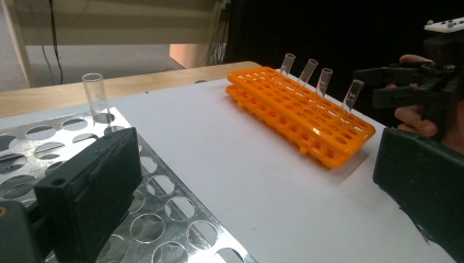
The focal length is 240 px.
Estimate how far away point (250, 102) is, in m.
0.416
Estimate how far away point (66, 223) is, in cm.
5.8
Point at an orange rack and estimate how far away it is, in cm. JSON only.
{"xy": [329, 136], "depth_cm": 33.0}
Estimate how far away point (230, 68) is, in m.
0.632
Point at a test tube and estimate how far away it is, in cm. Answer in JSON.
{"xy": [92, 79], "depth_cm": 19.0}
